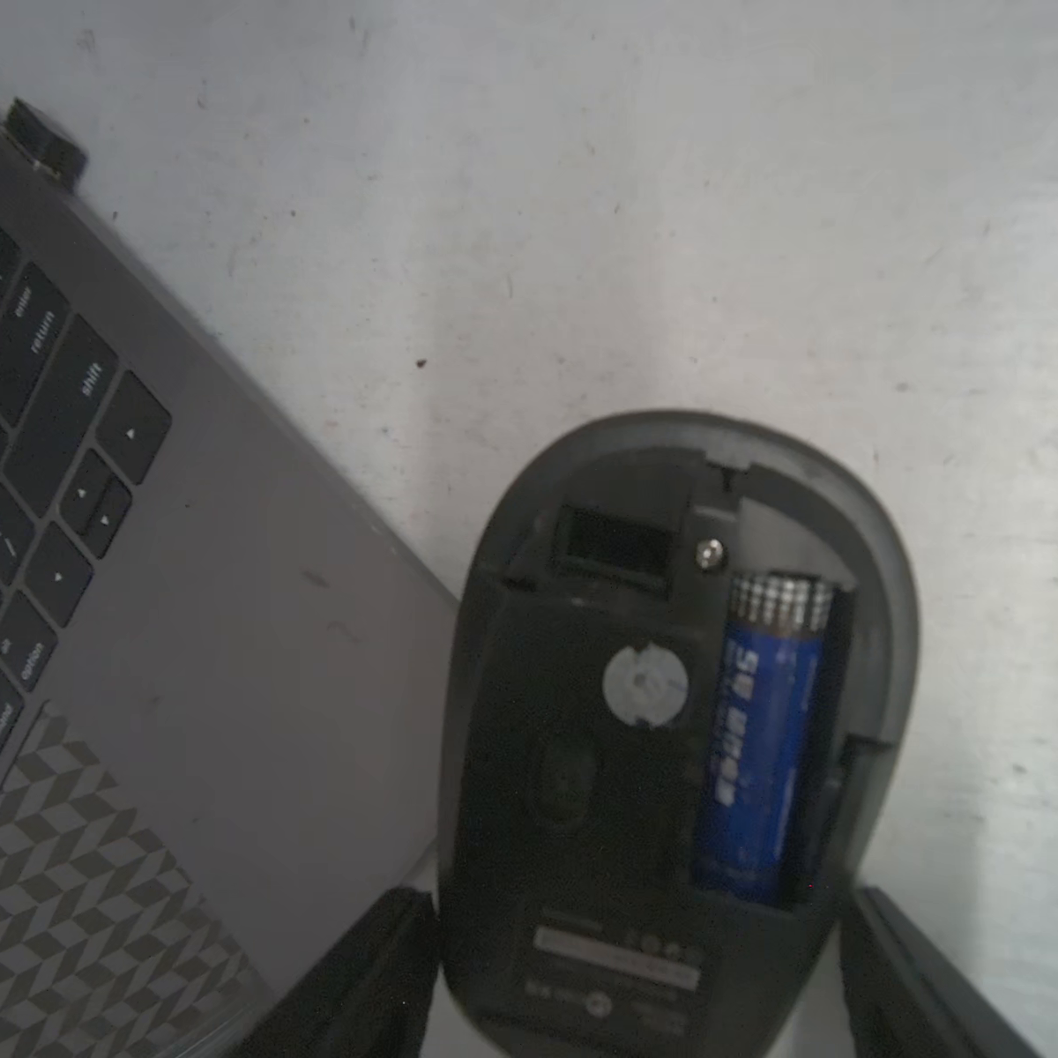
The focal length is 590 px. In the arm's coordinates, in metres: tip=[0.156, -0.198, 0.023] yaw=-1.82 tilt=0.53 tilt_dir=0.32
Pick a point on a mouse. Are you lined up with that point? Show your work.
Mouse: at (586, 779)
Going straight down, the gripper lands at: (581, 883)
Gap right in the image ≈ 0.004 m
Gap up in the image ≈ 0.021 m
Image right, in the arm's axes = (cos(yaw), sin(yaw)) = (cos(-1.82), sin(-1.82)) = (-0.247, -0.969)
Image up, in the arm's axes = (-sin(yaw), cos(yaw)) = (0.969, -0.247)
Move = gap right × image right + gap up × image up = 0.004 × (-0.247, -0.969) + 0.021 × (0.969, -0.247) = (0.019, -0.009) m
New position = tip + move = (0.156, -0.198) + (0.019, -0.009) = (0.175, -0.207) m
Length of the move = √(0.019² + (-0.009)²) = 0.021 m
Lined up (within 0.02 m)? 0.021 ≥ 0.02, so no
